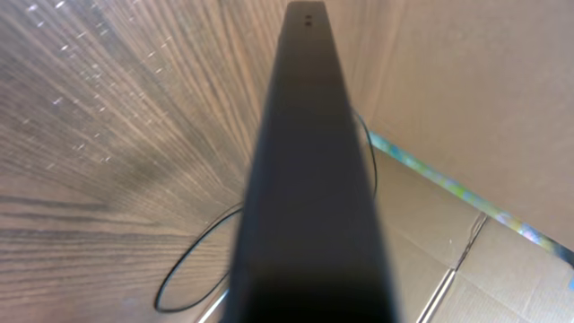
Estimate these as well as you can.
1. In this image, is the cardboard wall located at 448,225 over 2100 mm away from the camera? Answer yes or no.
No
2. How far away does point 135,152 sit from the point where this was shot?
Approx. 216 mm
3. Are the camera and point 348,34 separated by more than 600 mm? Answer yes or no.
No
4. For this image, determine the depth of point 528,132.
Approx. 603 mm
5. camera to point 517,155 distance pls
Approx. 671 mm
